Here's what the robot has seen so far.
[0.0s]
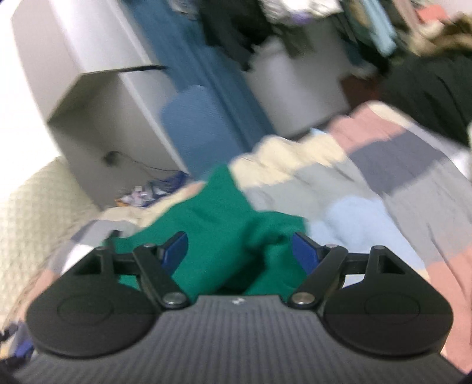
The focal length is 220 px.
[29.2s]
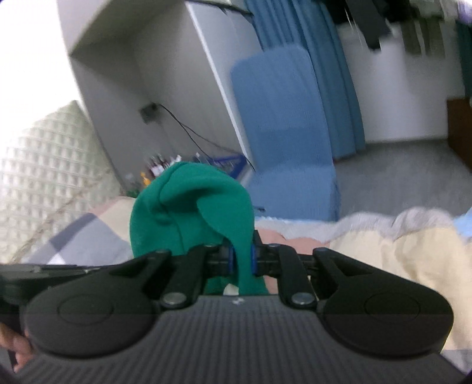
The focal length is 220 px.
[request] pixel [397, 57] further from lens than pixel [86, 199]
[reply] Yes.
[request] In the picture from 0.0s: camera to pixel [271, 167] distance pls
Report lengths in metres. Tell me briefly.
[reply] The z-distance from the camera to pixel [271, 167] is 0.59 m.
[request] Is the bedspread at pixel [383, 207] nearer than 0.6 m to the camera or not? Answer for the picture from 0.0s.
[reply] Yes.
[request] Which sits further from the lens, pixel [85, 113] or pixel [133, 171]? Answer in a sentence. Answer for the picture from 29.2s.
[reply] Depth comparison of pixel [133, 171] and pixel [85, 113]: the farther is pixel [133, 171].
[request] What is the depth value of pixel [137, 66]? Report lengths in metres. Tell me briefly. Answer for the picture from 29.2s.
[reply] The camera is separated from pixel [137, 66] by 1.00 m.
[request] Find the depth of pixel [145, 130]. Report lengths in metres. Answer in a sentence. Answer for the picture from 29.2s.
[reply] Seen from the camera, pixel [145, 130] lies at a depth of 1.08 m.
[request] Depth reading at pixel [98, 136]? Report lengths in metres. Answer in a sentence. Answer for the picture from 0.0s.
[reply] The distance between the camera and pixel [98, 136] comes out to 1.33 m.
